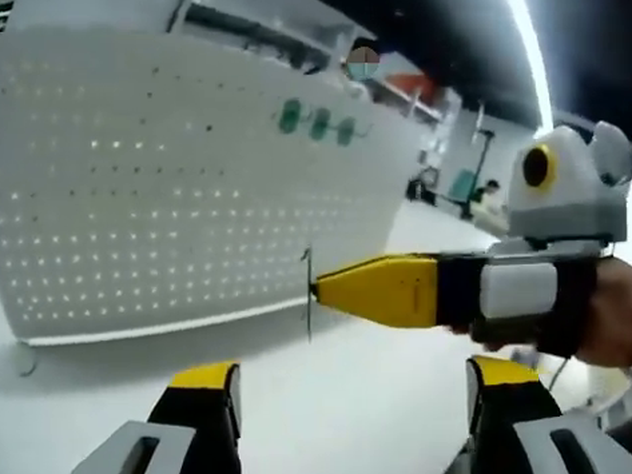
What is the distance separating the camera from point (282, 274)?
466 mm

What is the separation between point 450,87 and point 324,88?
4876mm

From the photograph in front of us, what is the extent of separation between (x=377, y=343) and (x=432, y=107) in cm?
471.9

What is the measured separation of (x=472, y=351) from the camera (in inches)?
18.94

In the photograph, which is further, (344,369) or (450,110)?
(450,110)

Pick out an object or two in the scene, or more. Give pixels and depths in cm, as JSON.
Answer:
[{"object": "white counter", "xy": [320, 438], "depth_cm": 27.3}, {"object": "white pegboard", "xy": [158, 184], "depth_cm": 27.7}]

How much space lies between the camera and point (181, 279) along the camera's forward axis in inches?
13.71

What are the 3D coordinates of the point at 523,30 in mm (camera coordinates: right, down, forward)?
(1762, -1854, 1485)

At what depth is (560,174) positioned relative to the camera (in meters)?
0.102

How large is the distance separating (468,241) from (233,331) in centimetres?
131.8

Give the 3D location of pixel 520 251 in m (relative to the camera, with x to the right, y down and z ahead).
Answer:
(0.114, 0.009, 0.129)

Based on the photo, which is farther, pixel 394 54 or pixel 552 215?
pixel 394 54

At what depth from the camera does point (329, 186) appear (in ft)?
1.443

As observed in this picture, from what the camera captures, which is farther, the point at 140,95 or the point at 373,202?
the point at 373,202

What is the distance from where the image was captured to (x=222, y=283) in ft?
1.299

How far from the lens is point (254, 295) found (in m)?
0.447

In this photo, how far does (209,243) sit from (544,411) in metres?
0.368

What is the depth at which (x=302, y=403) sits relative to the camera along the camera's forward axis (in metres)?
0.318
